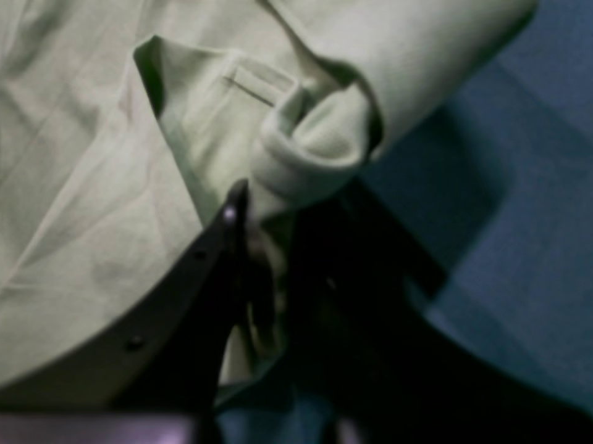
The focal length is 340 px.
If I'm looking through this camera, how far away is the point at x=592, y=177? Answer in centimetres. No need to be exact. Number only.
9
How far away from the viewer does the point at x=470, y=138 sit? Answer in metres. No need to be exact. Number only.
0.10
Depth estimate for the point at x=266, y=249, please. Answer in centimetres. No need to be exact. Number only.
9
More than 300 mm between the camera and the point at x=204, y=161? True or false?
false
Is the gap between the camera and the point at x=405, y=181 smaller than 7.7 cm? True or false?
false
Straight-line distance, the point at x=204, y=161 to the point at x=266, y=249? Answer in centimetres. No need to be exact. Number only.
5
